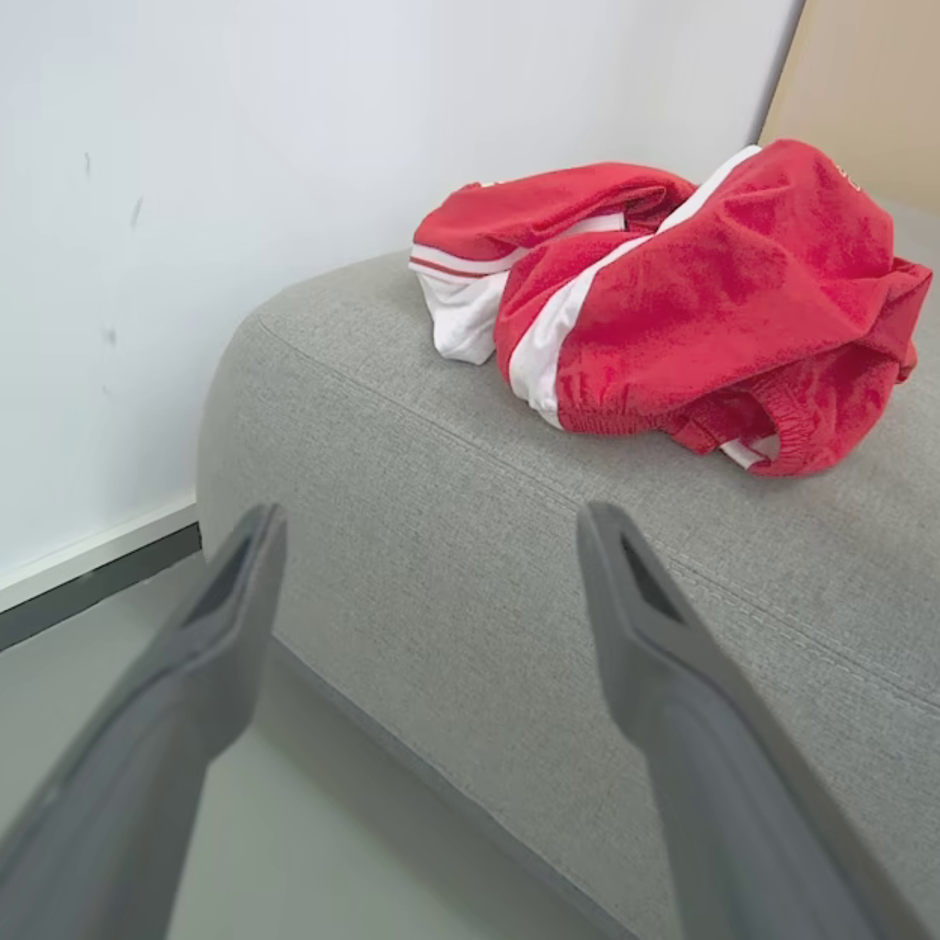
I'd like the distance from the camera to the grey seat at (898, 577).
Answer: The camera depth at the grey seat at (898, 577) is 33.3 cm.
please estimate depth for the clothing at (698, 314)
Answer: Relative to the camera, the clothing at (698, 314) sits at a depth of 35.4 cm.
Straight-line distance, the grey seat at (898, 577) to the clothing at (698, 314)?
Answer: The estimated distance from the clothing at (698, 314) to the grey seat at (898, 577) is 15.5 cm.
